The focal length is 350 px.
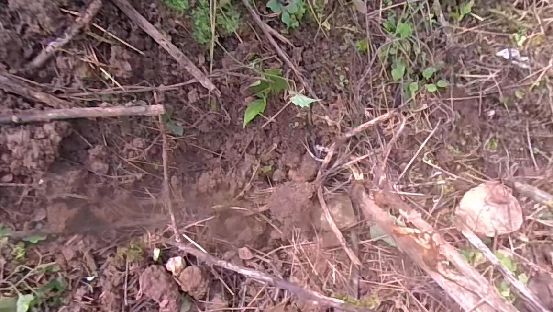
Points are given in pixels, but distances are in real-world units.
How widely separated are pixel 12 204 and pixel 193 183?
0.676ft

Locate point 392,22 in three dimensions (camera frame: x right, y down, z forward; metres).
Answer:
(0.149, -0.171, 0.466)

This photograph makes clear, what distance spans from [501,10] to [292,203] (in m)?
0.41

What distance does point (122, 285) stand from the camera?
0.42m

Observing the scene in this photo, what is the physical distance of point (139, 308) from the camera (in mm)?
446

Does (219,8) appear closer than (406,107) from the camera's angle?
Yes

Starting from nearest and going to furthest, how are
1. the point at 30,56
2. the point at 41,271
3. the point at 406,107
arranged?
1. the point at 30,56
2. the point at 41,271
3. the point at 406,107

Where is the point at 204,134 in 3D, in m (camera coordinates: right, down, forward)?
(-0.096, -0.028, 0.464)

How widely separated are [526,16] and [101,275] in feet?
2.25

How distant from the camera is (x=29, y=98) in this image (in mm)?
354

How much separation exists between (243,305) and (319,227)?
15.9cm

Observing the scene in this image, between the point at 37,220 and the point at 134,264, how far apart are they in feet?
0.39

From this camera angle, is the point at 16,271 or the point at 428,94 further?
the point at 428,94

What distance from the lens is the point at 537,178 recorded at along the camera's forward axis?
0.60 meters

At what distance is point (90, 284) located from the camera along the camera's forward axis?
1.372ft

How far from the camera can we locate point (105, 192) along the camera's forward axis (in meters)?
0.40

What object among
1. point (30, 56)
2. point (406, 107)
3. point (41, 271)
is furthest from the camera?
point (406, 107)

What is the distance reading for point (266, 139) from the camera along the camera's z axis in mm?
494

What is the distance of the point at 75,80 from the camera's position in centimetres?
37.0

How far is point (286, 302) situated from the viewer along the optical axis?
0.51 m

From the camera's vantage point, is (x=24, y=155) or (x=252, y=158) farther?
(x=252, y=158)

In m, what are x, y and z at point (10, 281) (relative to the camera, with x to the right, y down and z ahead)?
(-0.305, 0.143, 0.383)

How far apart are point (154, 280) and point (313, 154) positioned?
26.2cm
